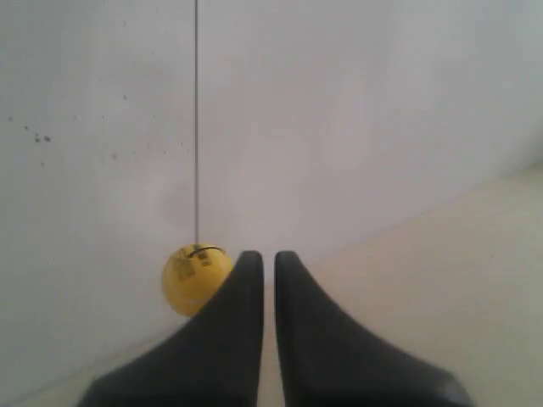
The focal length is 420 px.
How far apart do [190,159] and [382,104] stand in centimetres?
31.5

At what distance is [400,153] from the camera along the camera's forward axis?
28.14 inches

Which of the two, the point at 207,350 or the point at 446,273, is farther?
the point at 446,273

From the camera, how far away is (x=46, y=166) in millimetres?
387

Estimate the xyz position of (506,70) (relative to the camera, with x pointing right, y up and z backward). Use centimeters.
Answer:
(44.6, 21.4, -79.4)

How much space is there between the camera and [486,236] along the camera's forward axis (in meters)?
0.765

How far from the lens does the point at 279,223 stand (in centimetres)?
63.2

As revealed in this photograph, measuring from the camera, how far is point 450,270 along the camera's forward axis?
2.226 ft

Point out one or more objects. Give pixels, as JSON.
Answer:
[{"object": "ball", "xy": [193, 278]}]

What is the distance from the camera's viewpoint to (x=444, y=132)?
0.765 meters

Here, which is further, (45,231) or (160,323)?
(160,323)

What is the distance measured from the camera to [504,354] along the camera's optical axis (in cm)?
51.3

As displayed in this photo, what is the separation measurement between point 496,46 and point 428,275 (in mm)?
420

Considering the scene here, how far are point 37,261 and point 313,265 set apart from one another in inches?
16.80

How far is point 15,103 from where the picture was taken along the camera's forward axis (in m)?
0.352

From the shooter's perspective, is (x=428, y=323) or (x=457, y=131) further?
(x=457, y=131)

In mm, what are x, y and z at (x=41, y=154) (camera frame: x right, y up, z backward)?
(-206, 27, -381)

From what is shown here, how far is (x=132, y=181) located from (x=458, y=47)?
551mm
